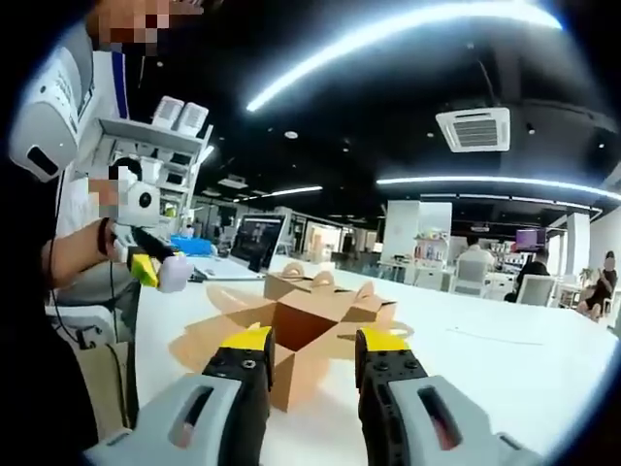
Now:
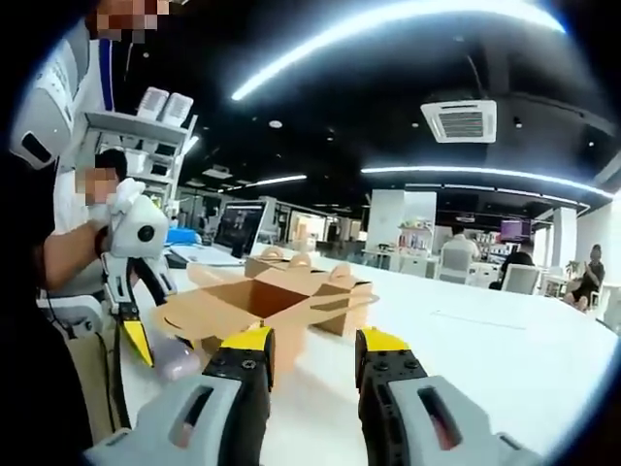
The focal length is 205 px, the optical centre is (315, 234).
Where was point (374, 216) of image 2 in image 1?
[389, 227]
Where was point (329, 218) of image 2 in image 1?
[344, 229]
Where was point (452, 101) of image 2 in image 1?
[466, 109]
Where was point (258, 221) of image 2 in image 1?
[277, 236]
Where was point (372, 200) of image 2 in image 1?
[387, 211]
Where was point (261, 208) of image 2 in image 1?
[280, 222]
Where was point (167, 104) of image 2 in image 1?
[182, 113]
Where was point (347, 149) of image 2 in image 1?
[363, 160]
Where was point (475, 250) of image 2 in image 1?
[491, 261]
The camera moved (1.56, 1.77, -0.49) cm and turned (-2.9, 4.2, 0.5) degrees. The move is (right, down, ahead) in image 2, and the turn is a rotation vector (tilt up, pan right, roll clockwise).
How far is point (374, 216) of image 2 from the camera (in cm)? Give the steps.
Same point in image 1: (389, 227)
Lens distortion: small
With the camera's turn undone = (389, 227) rotated by (2.9, -4.2, -0.5) degrees = (373, 216)
Shift in x = 373 - 374 = -1 px, too small to triangulate
Depth: about 528.1 cm
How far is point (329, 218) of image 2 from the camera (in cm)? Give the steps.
Same point in image 1: (344, 229)
Lens distortion: small
With the camera's turn undone = (344, 229) rotated by (2.9, -4.2, -0.5) degrees = (329, 218)
Shift in x = 329 - 329 = 0 px, too small to triangulate
Depth: about 537.4 cm
